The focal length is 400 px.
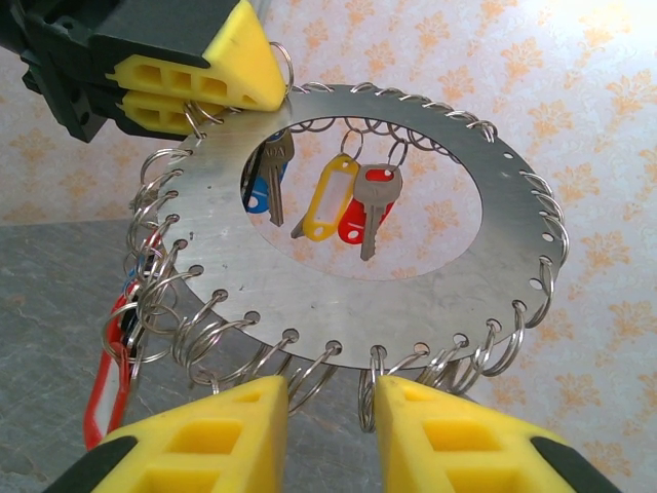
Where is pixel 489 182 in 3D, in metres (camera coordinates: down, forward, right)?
(-0.023, 0.149, 0.058)

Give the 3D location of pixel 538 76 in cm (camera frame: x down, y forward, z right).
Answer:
(-22.7, 54.2, 28.0)

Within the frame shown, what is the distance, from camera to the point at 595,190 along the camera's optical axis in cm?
52.0

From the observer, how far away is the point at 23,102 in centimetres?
57.5

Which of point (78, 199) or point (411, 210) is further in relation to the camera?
point (78, 199)

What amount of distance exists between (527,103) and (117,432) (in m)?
0.62

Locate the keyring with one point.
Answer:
[339,309]

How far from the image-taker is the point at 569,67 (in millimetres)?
522

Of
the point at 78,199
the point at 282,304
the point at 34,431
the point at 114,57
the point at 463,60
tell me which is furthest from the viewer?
the point at 78,199

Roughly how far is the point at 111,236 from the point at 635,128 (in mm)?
758

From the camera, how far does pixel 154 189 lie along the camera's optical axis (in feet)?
0.44

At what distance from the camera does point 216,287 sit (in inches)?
4.38

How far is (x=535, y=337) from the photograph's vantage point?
57.5 centimetres

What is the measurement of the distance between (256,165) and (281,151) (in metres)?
0.03

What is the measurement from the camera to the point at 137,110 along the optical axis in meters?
0.17

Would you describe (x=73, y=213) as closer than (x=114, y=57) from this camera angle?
No

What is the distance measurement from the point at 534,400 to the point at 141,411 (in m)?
0.52

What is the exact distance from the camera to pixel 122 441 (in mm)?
63
